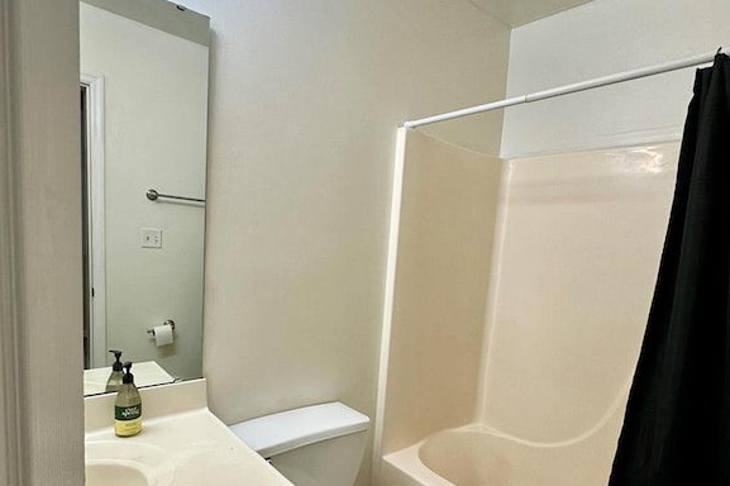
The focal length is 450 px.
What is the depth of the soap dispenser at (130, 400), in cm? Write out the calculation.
Edge pixels: (128, 362), (128, 437)
Physical size ≈ 20.2 cm
Size in the image = 437 - 362 = 75 px
Distance from the camera = focal length · physical size / size in the image = 450 · 20.2 / 75 = 121.2 cm
